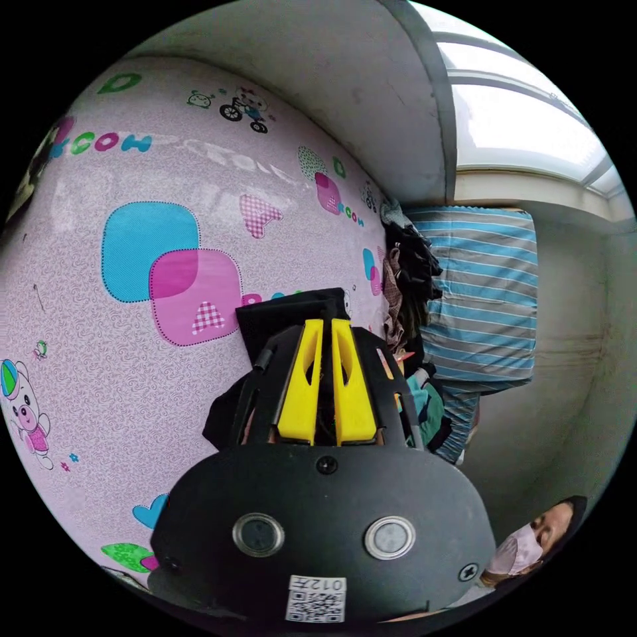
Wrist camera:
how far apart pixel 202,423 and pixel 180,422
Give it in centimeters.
3.1
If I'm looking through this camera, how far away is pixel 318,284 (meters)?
0.403
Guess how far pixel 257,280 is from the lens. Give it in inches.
10.8
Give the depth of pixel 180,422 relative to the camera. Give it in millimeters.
174
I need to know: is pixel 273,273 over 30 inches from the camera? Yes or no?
No
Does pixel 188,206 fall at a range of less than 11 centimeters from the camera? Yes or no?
No
